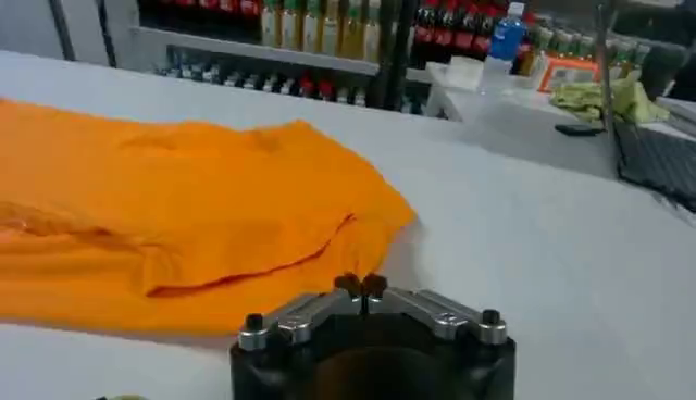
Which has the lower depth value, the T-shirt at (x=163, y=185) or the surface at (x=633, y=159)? T-shirt at (x=163, y=185)
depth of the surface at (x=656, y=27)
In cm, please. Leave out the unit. 133.8
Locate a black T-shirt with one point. Not in this picture
